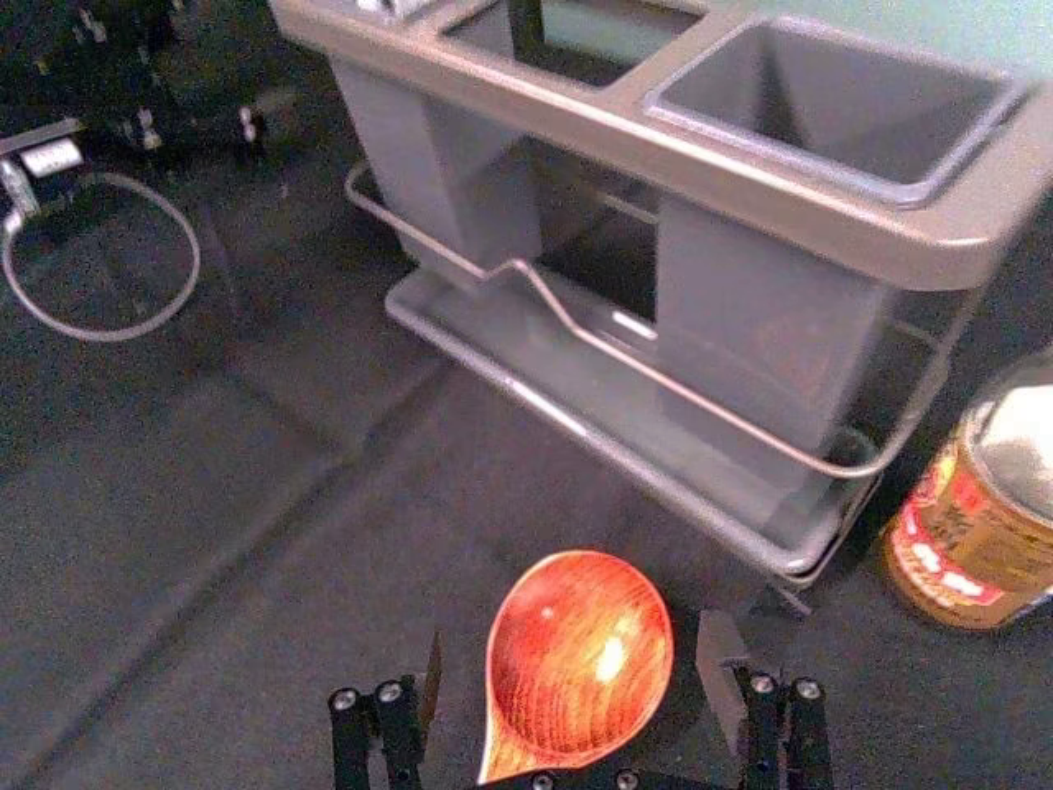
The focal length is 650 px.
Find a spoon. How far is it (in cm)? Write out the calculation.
Location: (579, 650)
Edge pixels: (488, 664), (670, 675)
Apparent span = sqrt((670 - 488)^2 + (675 - 664)^2) = 182 px
Real span: about 6.1 cm
Distance from the camera = focal length * real span / apparent span = 650 * 6.1 / 182 = 21.8 cm
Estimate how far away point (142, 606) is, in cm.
27.7
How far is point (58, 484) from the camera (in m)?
0.322
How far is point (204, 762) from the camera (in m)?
0.238
